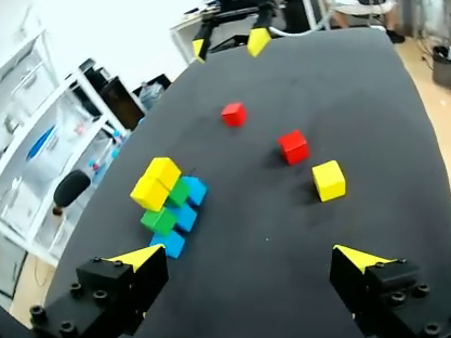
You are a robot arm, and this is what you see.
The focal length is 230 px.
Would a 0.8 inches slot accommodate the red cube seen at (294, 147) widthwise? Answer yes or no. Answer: no
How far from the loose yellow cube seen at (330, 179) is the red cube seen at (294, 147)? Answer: about 2.8 inches
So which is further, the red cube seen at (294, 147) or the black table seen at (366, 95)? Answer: the black table
